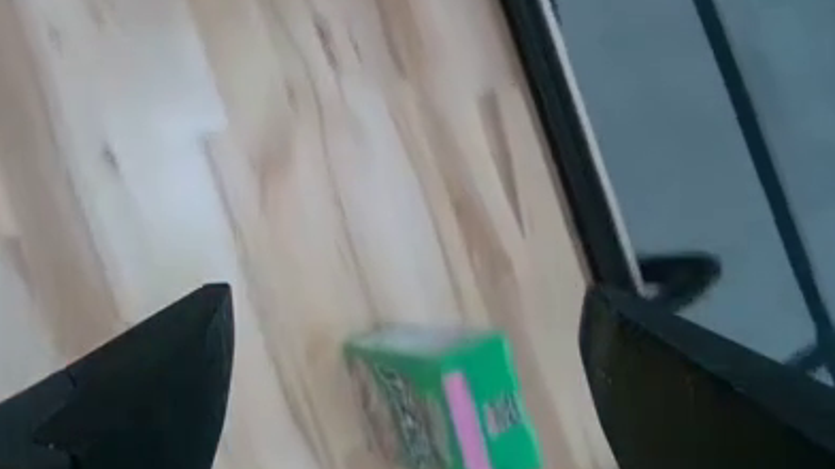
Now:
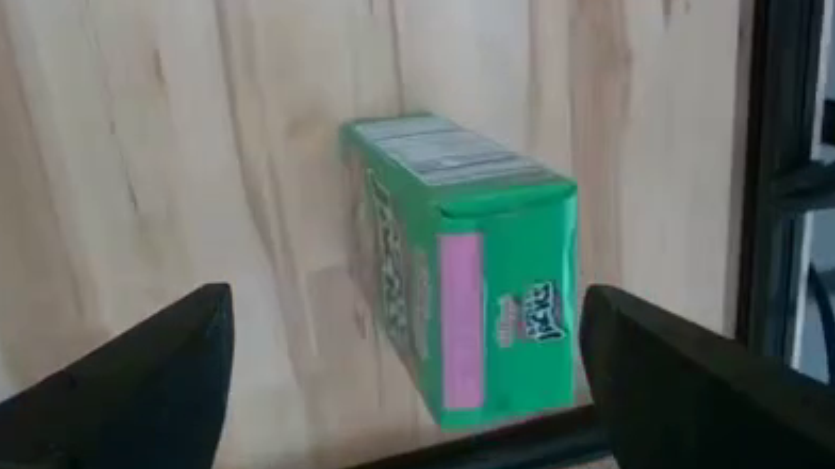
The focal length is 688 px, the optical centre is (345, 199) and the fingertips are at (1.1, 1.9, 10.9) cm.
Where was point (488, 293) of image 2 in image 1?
[476, 404]
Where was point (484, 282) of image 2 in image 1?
[472, 399]
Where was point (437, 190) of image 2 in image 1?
[429, 354]
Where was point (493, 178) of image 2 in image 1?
[455, 340]
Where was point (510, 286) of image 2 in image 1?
[486, 397]
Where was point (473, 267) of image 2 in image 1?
[464, 391]
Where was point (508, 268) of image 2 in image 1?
[483, 386]
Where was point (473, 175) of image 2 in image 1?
[444, 342]
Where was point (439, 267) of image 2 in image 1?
[445, 397]
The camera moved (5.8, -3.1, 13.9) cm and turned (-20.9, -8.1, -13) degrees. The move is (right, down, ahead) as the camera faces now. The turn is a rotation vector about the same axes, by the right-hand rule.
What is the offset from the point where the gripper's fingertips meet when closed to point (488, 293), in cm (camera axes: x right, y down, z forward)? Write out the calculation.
Same point in image 1: (476, 404)
Lens distortion: small
Without the rotation = (476, 404) rotated by (20.9, 8.1, 13) degrees = (550, 186)
Disparity in y = 186 − 293 = -107 px
Pixels from centre = 186 − 199 = -13 px
Depth = (focal length × move down − pixels from centre × move ahead) ÷ disparity = (688 × (-3.1) − (-13) × 13.9) ÷ (-107) = (-2132.8 − (-180.7)) ÷ (-107) = -1952.1 ÷ (-107) = 18.2 cm
Right of the camera = (x − centre x) × depth ÷ focal length = (488 − 345) × 18.2 ÷ 688 = 3.8 cm
Down from the camera = (y − centre y) × depth ÷ focal length = (293 − 199) × 18.2 ÷ 688 = 2.5 cm
From the fingertips = (right, down, depth) − fingertips = (3.8, 2.5, 18.2) − (1.1, 1.9, 10.9) = (2.7, 0.6, 7.3) cm
Between the fingers? no
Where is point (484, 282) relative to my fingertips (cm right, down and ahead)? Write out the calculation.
Same point in image 1: (472, 399)
Lens distortion: small
Without the rotation = (472, 399) rotated by (20.9, 8.1, 13) degrees = (548, 181)
Disparity in y = 181 − 282 = -101 px
Pixels from centre = 181 − 199 = -18 px
Depth = (focal length × move down − pixels from centre × move ahead) ÷ disparity = (688 × (-3.1) − (-18) × 13.9) ÷ (-101) = (-2132.8 − (-250.2)) ÷ (-101) = -1882.6 ÷ (-101) = 18.6 cm
Right of the camera = (x − centre x) × depth ÷ focal length = (484 − 345) × 18.6 ÷ 688 = 3.8 cm
Down from the camera = (y − centre y) × depth ÷ focal length = (282 − 199) × 18.6 ÷ 688 = 2.2 cm
From the fingertips = (right, down, depth) − fingertips = (3.8, 2.2, 18.6) − (1.1, 1.9, 10.9) = (2.7, 0.3, 7.7) cm
Between the fingers? no
